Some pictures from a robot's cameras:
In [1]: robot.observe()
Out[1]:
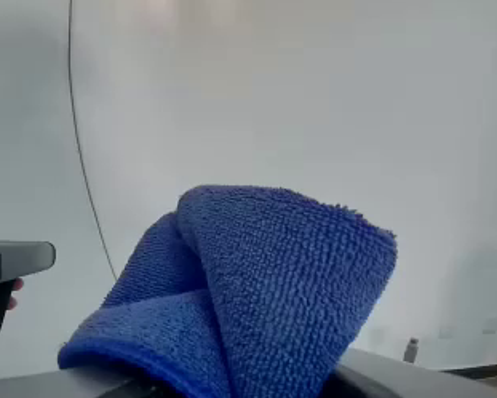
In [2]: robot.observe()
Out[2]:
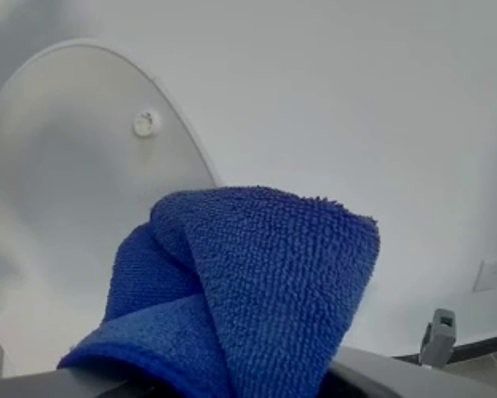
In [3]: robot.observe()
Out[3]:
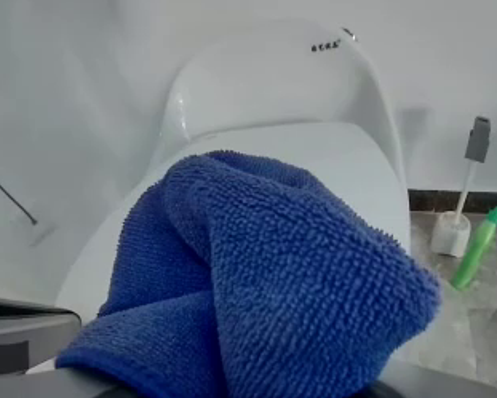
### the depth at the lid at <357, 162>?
27.9 centimetres.

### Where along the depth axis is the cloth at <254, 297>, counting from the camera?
7.2 centimetres.

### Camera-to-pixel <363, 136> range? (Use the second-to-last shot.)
42.0 centimetres.

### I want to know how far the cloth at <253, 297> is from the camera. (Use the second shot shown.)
7.0 centimetres.

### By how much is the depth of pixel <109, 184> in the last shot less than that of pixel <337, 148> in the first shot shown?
32.2 centimetres.

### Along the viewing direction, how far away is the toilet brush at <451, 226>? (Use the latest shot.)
57.8 centimetres.

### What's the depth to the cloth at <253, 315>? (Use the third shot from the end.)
7.2 centimetres.

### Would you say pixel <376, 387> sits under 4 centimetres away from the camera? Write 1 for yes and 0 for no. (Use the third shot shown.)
0

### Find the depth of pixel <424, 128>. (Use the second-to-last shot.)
39.2 centimetres.

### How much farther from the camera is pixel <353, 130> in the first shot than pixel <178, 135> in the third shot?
58.1 centimetres.

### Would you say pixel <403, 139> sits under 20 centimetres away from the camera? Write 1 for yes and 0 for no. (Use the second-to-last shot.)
0

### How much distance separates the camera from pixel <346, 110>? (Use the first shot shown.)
106.2 centimetres.

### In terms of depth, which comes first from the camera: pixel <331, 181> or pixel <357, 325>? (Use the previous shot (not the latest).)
Pixel <331, 181>.

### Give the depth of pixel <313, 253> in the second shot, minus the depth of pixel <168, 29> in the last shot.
-63.8 centimetres.

